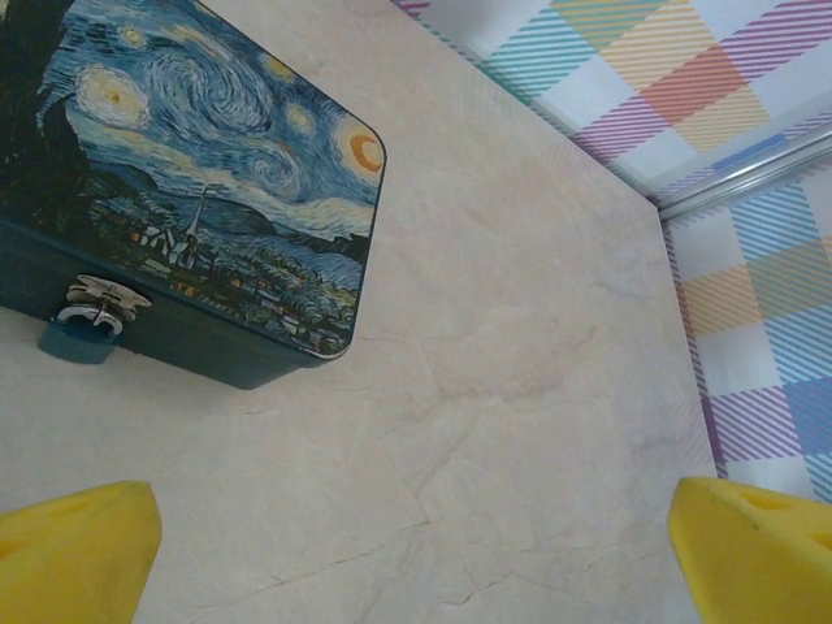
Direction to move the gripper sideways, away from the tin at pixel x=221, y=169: right.
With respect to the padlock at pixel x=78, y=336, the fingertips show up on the right side of the frame.
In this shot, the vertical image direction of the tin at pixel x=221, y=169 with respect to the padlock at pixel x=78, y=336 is up.
